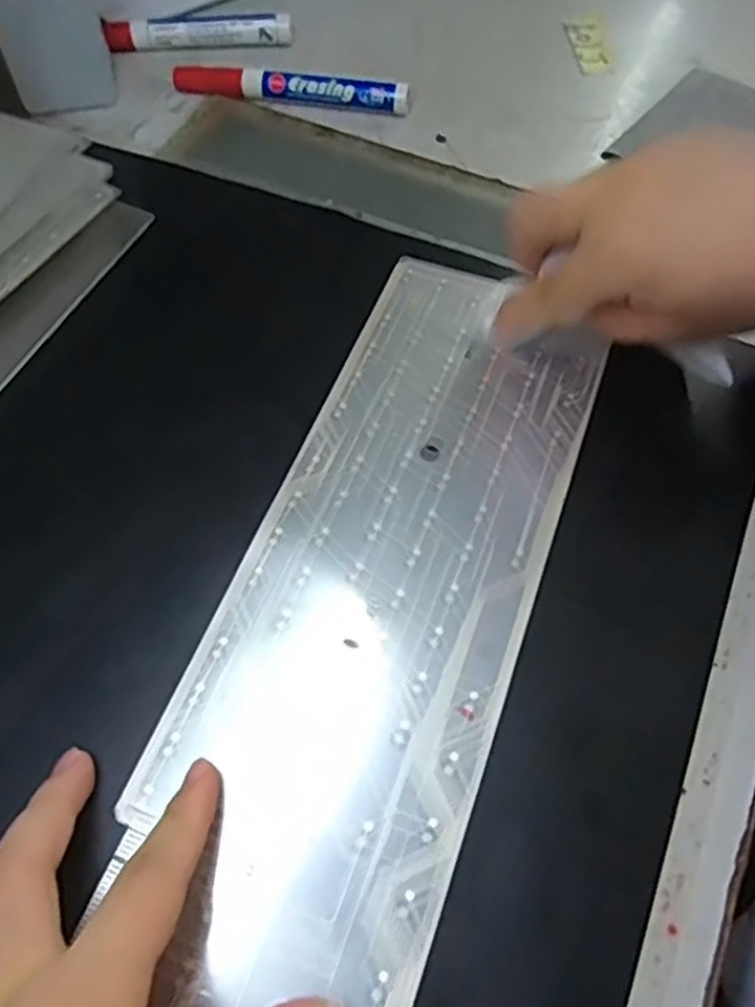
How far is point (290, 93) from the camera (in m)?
0.439
